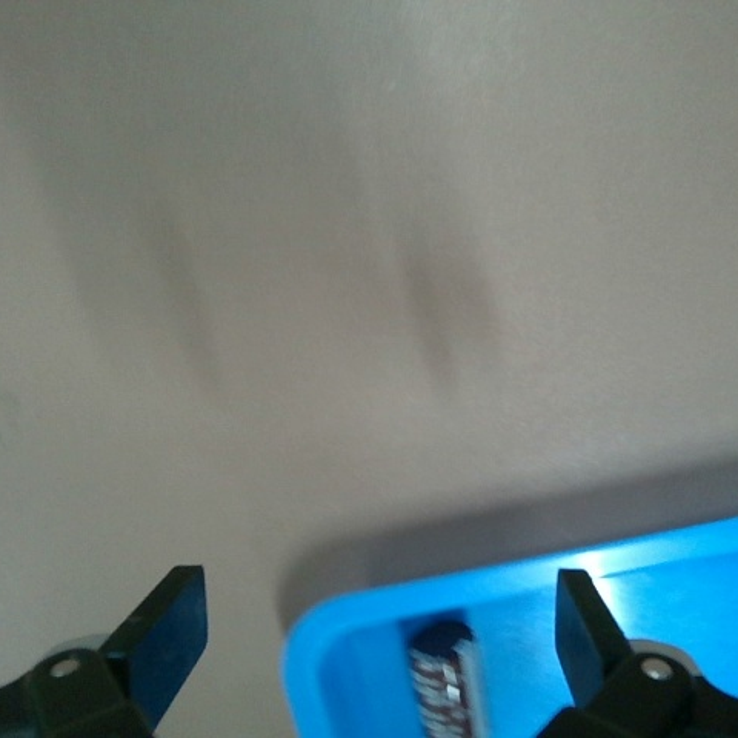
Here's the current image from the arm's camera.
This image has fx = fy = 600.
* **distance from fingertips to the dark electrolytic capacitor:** 3.8 inches
